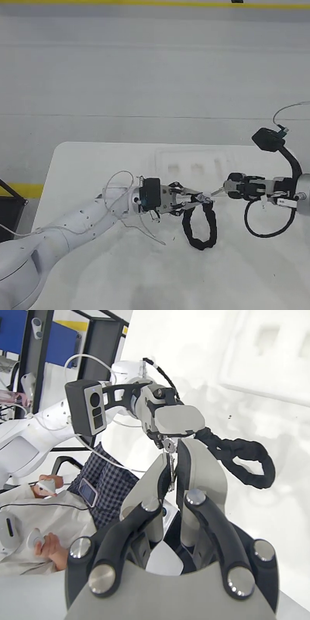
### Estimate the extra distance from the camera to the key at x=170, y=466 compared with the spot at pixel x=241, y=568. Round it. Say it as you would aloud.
Six centimetres

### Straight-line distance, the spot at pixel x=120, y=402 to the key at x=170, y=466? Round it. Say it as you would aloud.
Twenty-four centimetres

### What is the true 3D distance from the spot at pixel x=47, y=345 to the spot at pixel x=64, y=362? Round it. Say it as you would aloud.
One hundred twenty-six centimetres

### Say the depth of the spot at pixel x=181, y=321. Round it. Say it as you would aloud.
Forty-seven centimetres

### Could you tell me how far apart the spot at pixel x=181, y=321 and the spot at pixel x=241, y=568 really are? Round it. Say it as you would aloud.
Sixty centimetres

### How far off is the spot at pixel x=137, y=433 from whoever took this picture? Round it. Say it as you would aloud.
Sixty-three centimetres

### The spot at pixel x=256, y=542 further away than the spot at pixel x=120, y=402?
No

